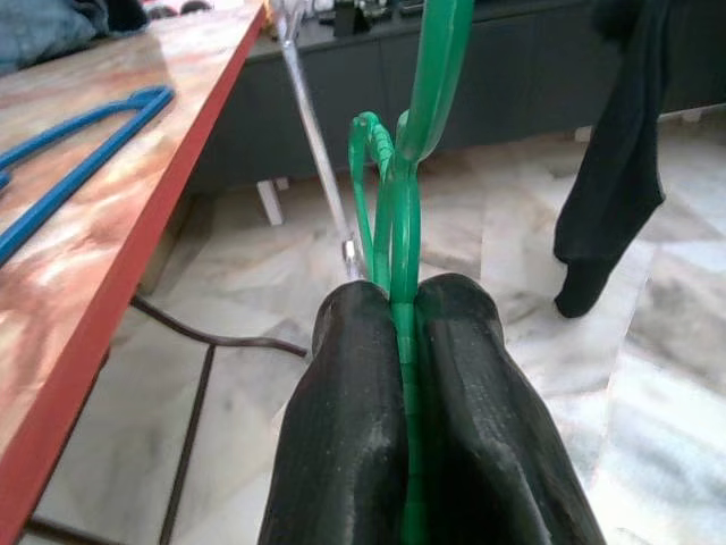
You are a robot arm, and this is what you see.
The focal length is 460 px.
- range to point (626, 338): 1.011 m
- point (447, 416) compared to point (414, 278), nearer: point (447, 416)
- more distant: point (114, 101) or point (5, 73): point (5, 73)
